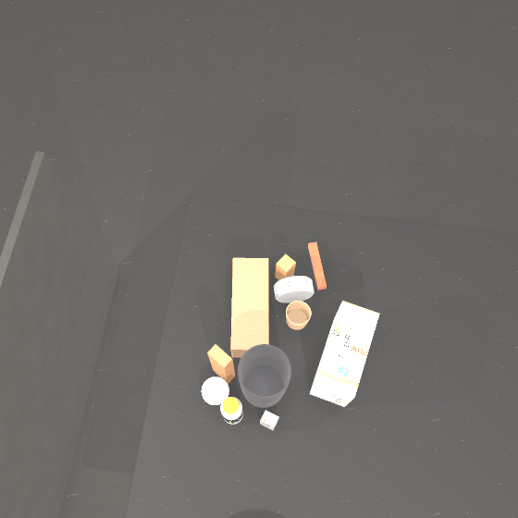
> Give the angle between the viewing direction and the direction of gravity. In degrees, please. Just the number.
23
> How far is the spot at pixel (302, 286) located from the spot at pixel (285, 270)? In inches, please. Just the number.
2
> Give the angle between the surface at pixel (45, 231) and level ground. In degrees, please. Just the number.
90
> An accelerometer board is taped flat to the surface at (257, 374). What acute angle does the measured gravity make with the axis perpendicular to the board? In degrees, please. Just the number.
0
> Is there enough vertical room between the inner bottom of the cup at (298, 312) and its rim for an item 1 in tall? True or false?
true
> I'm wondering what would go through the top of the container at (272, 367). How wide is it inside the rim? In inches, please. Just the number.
4
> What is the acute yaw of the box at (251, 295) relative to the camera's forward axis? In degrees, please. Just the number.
1
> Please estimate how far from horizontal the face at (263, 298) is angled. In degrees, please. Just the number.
1
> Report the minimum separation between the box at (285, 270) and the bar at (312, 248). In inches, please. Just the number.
2
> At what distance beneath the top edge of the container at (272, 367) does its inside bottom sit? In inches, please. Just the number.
6
